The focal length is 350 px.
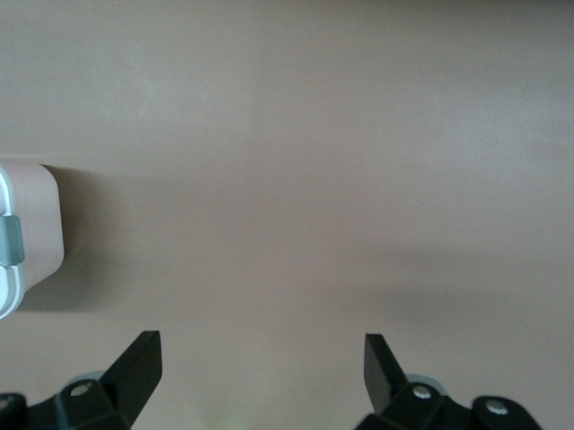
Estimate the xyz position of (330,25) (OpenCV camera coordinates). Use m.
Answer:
(0.064, -0.298, 0.538)

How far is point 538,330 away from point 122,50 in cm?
86.6

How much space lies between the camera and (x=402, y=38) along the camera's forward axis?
0.54 meters

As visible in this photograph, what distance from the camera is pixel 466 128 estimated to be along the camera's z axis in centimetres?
56.7

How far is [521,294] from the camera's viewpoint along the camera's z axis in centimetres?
61.9

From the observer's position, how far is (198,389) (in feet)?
2.13

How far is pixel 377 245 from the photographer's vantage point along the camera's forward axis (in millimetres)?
602

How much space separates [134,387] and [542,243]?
69.2 cm

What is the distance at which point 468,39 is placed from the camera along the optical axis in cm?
54.3

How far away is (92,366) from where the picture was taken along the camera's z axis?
25.25 inches

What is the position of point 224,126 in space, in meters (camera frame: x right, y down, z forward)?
(-0.105, -0.146, 0.565)

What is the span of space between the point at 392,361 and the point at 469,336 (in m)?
0.61

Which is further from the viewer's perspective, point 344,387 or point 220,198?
point 344,387

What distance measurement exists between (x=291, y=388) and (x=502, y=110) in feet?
2.01

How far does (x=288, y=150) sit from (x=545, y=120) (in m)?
0.43

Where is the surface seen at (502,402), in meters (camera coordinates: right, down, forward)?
(0.064, 0.056, 0.103)

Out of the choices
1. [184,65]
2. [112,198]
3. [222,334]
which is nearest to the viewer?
[184,65]

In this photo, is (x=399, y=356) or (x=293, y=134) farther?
(x=399, y=356)

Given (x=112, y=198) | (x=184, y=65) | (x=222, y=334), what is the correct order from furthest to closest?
(x=222, y=334) → (x=112, y=198) → (x=184, y=65)

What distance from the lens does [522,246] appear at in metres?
0.60

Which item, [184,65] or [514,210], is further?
[514,210]

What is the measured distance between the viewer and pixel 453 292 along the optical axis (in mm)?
618

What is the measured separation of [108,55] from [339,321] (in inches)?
23.18
